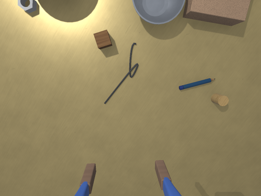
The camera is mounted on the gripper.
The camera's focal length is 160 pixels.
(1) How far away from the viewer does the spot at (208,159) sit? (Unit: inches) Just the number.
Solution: 18.5
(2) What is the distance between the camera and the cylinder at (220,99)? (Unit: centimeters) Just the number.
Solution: 39.6
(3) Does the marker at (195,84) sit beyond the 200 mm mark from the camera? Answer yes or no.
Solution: Yes.
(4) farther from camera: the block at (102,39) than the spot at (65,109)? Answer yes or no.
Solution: No.
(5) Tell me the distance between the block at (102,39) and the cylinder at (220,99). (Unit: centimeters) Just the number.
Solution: 32.5
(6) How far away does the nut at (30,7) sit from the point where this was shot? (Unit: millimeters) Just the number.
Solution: 352
